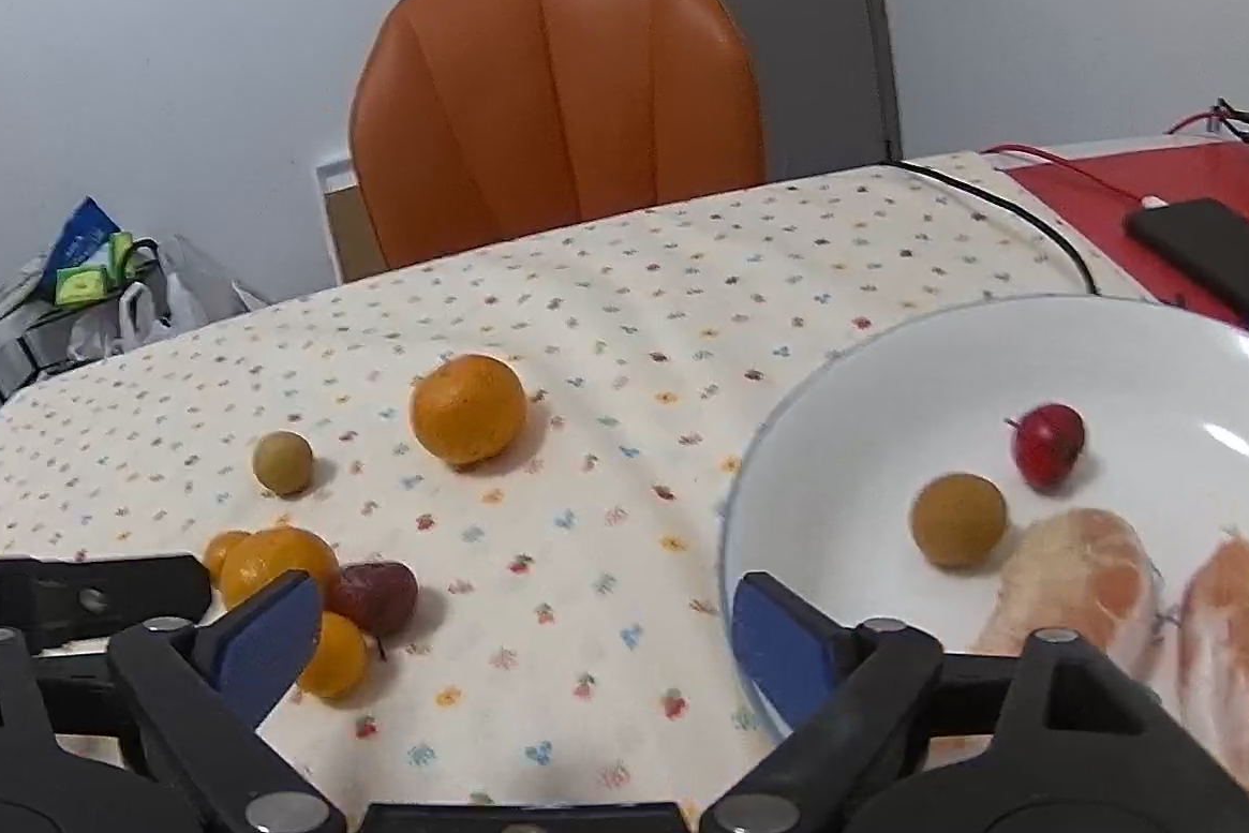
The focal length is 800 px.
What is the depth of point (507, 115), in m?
0.94
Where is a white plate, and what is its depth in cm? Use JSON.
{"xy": [1213, 432], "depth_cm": 18.2}
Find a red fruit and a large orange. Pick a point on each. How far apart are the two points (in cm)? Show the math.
Red fruit: at (1052, 432), depth ≈ 19.7 cm
Large orange: at (469, 407), depth ≈ 29.4 cm
Gap in the image plane ≈ 17.5 cm
Depth gap = 29.4 - 19.7 = 9.7 cm
Total distance = sqrt(gap in the image plane^2 + depth gap^2) = sqrt(17.5^2 + 9.7^2) = 20.0 cm
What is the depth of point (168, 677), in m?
0.08
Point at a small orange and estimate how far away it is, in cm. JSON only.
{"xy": [338, 679], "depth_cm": 22.0}
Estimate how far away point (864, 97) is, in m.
1.73
